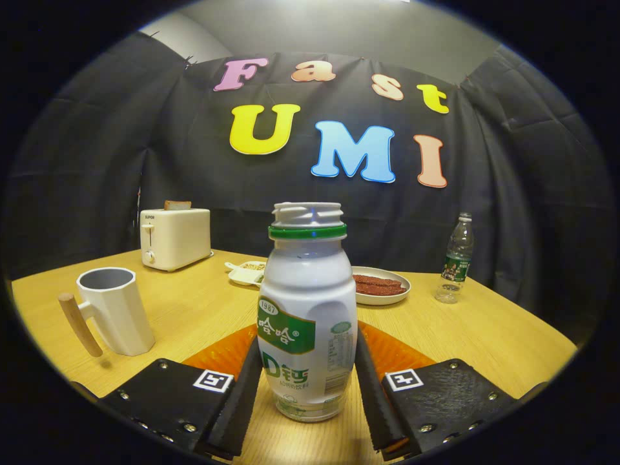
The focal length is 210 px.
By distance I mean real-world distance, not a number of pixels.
- Let me check the distance from the spot at pixel column 342, row 173 to the spot at pixel column 442, row 266. Reply in plain English.
- About 60.6 centimetres.
- closer one? the spot at pixel column 342, row 173 / the bottle at column 307, row 309
Reply in plain English.
- The bottle at column 307, row 309 is the nearer one.
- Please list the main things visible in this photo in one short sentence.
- The photo shows a gripper, two bottles, a mug, a toaster, dishes of food, a wooden table, and colourful letters on a dark curtain.
- Give me the range from the camera to the worktop at column 475, row 335. Reply in plain English.
- It's roughly 23.6 centimetres from the lens.
- Which one's further back, the spot at pixel column 237, row 338 or the spot at pixel column 232, row 318? Reply in plain English.
- The spot at pixel column 232, row 318 is deeper.
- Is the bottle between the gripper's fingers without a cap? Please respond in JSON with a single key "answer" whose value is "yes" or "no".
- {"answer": "yes"}
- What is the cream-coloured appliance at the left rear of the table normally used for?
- Toasting slices of bread.
